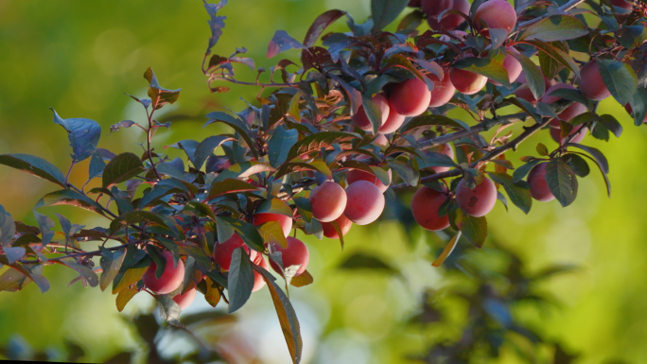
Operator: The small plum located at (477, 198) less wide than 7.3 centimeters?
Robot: Yes.
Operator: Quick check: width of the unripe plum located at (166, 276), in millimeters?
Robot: About 28 millimeters.
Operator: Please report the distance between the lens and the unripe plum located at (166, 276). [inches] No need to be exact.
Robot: About 17 inches.
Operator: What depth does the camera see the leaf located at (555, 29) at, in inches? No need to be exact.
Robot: About 18 inches.
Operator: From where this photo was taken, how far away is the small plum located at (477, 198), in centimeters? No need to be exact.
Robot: About 50 centimeters.
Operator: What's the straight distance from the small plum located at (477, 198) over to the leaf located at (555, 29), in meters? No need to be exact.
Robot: About 0.13 meters.
